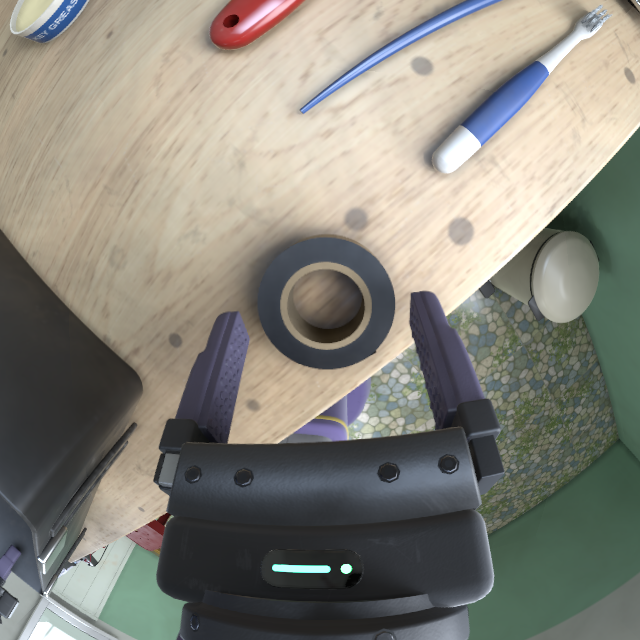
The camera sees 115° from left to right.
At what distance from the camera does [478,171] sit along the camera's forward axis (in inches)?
5.22

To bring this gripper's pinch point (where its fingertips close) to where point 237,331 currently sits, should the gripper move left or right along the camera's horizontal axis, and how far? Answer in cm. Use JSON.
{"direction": "left", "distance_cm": 3.5}

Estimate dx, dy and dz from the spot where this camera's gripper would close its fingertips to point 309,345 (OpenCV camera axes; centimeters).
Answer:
(-0.7, 1.3, 1.7)

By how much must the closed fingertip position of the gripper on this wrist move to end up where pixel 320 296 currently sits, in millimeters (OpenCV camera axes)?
(-2, -10, 29)

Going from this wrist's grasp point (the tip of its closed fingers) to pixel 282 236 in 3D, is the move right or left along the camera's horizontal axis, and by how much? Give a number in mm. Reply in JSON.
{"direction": "left", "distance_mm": 20}

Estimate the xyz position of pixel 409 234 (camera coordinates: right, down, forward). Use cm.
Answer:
(4.3, -4.1, 14.6)

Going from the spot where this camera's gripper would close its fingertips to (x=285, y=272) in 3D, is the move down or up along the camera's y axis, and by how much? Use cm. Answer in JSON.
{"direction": "up", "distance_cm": 1.9}

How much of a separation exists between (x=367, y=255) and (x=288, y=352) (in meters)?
0.06

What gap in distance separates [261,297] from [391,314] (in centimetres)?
5.9

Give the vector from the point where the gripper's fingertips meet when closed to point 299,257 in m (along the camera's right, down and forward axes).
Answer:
(-0.011, -0.025, 0.004)

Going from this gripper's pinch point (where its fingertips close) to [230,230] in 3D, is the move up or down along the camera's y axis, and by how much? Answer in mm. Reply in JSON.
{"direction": "up", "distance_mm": 43}

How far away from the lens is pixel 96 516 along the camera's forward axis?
0.26m

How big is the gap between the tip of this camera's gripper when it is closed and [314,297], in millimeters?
31

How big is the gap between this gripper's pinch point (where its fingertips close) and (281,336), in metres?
0.03

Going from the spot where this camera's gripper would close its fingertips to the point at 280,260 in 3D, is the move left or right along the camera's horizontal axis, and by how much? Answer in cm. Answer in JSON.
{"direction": "left", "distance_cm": 1.9}

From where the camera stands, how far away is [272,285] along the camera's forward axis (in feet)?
0.46

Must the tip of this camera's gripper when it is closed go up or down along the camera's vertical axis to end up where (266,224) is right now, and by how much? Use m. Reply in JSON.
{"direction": "up", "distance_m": 0.045}

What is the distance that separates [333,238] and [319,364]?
0.06 m

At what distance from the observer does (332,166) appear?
0.14 meters

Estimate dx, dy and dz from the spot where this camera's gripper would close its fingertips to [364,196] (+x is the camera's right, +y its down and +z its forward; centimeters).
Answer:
(1.9, -5.7, 1.1)
